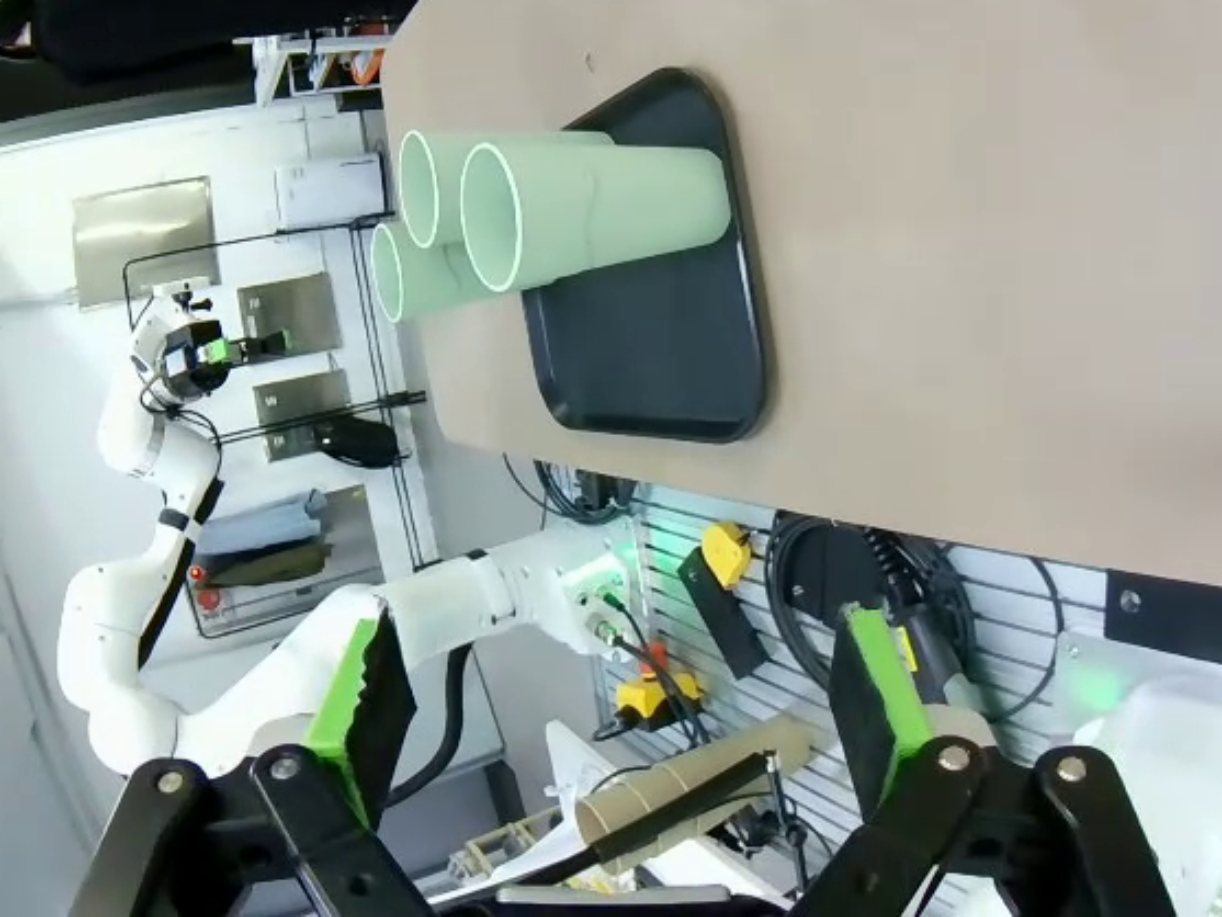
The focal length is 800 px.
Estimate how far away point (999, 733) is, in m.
0.552
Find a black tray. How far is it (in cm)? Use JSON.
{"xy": [646, 347], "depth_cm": 62.5}
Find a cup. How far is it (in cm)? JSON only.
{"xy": [551, 213], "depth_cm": 42.7}
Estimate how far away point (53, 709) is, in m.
3.327
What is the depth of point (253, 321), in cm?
390.4
